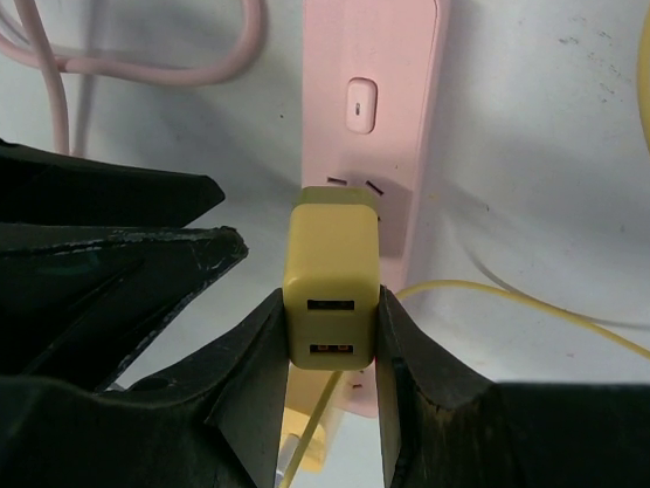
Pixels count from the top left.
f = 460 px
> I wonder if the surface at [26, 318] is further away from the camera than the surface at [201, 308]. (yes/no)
No.
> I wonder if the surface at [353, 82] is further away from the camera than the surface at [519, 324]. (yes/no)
No.
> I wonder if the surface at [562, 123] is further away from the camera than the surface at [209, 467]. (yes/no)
Yes.
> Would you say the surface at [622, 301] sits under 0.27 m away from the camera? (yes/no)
Yes.
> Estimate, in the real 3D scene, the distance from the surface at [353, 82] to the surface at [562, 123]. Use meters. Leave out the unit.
0.074
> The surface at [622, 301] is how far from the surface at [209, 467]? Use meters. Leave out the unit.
0.179
